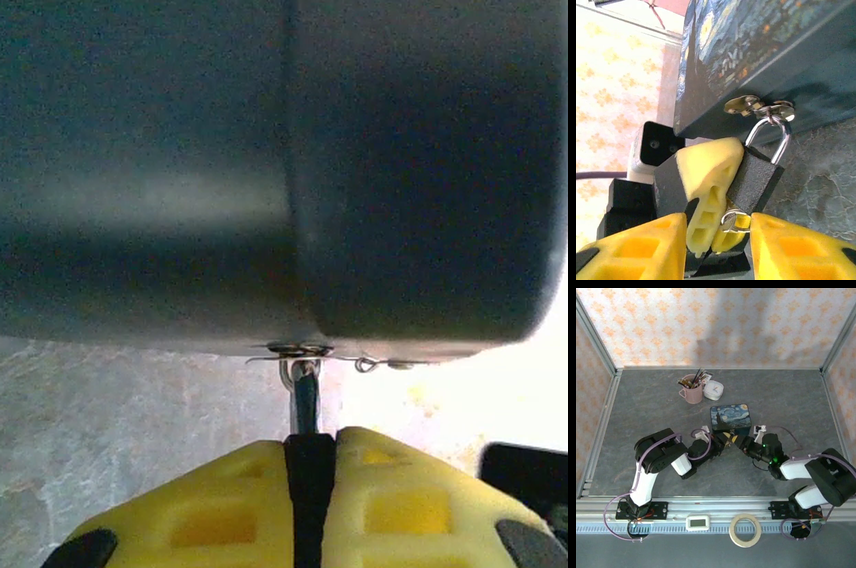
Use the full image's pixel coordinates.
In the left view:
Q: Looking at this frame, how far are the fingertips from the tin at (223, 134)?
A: 6.5cm away.
